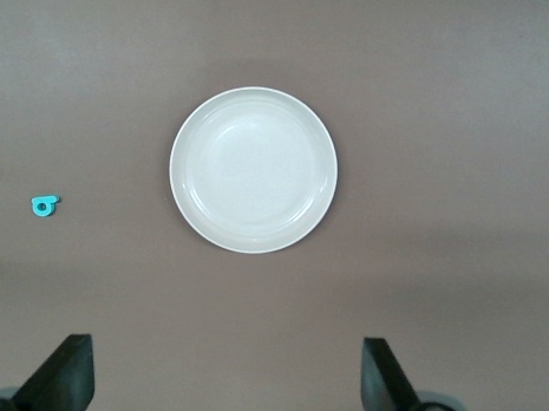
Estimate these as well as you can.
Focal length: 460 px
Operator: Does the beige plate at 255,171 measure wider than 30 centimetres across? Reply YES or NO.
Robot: NO
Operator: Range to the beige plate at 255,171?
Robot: 56.0 centimetres
